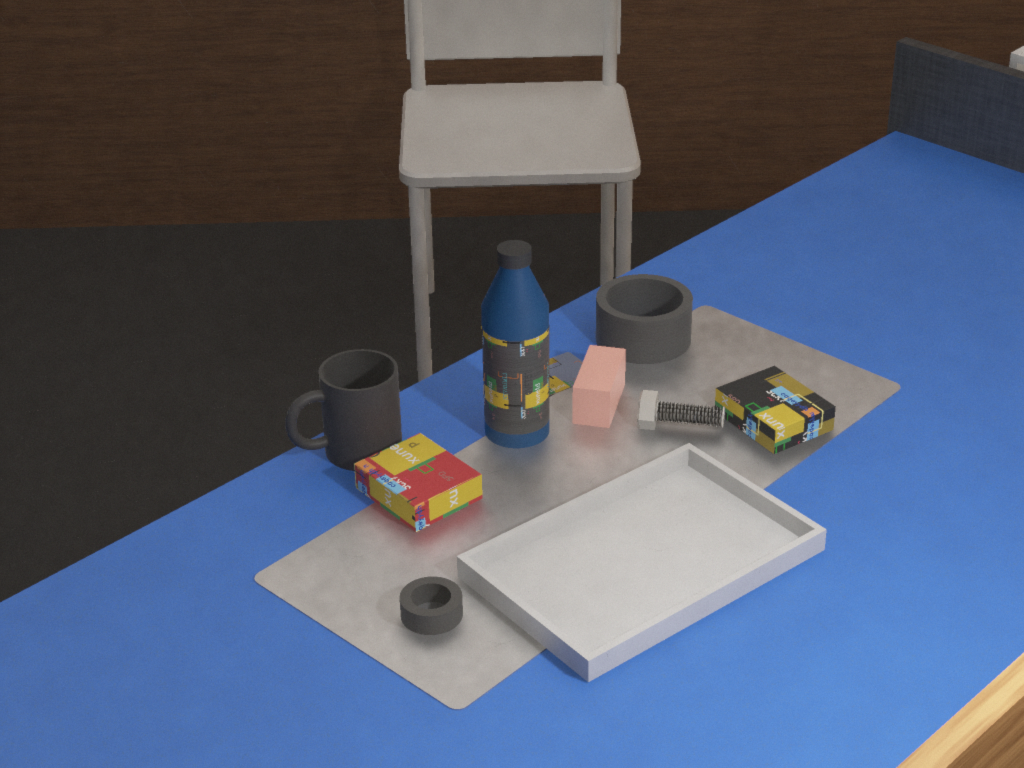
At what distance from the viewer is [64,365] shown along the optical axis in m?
3.516

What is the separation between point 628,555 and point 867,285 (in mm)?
536

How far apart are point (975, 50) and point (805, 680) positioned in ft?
9.250

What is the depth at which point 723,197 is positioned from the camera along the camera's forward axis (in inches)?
158.90

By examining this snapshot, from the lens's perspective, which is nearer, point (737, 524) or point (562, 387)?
point (737, 524)

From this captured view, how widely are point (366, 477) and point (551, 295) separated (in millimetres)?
2226

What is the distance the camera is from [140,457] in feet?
10.619

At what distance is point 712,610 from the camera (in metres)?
1.396

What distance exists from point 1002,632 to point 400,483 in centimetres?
50.7

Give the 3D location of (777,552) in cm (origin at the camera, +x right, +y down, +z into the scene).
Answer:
(21.5, 13.6, 142.8)

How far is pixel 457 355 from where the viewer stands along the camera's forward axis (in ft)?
11.563

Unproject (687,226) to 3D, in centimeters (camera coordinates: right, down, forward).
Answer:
(39.6, -35.6, 398.4)

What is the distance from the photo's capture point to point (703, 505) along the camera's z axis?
151.4 cm

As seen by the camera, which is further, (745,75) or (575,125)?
(745,75)

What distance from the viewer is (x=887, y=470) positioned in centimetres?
156.2

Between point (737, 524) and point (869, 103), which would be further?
point (869, 103)

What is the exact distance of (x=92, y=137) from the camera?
3913 millimetres
